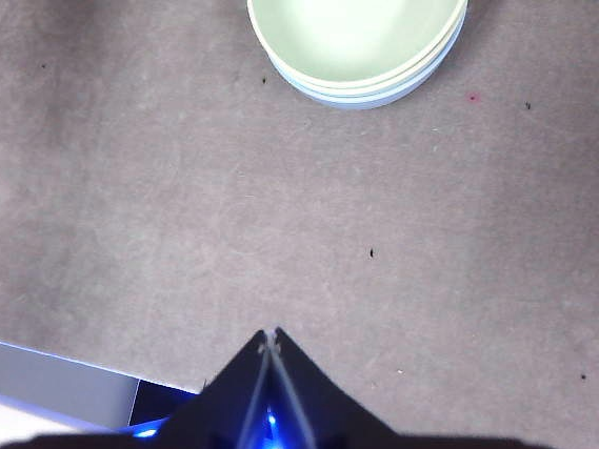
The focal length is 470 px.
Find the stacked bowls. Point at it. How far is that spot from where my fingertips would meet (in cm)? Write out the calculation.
Where the fingertips would meet: pixel (270, 342), depth ≈ 13.4 cm
Stacked bowls: pixel (357, 47), depth ≈ 36.6 cm
Ahead = object depth - fingertip depth = 36.6 - 13.4 = 23.2 cm
Right of the fingertips ≈ 6.7 cm
Down from the fingertips ≈ -18.2 cm
Total distance = √(ahead² + right² + down²) = √(23.2² + 6.7² + (-18.2)²) = 30.2 cm
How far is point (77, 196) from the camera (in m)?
0.42
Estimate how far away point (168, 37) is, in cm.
41.7
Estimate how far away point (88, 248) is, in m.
0.41
